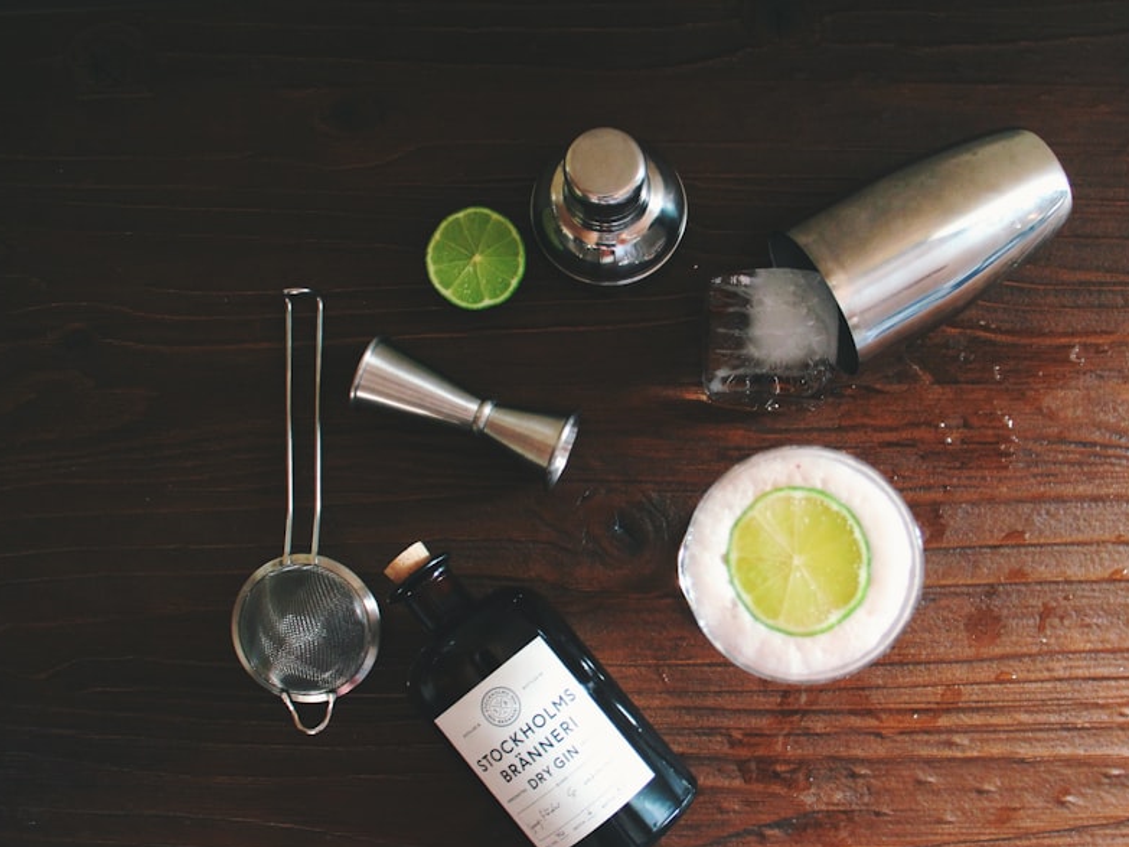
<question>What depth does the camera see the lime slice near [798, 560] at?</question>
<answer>0.516 meters</answer>
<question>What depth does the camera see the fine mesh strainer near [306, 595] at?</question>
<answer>0.573 meters</answer>
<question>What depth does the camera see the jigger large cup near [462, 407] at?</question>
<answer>0.557 meters</answer>
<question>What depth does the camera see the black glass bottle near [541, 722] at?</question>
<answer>0.514 meters</answer>
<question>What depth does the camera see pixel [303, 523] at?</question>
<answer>0.584 meters</answer>
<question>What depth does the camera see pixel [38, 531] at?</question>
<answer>0.595 meters</answer>
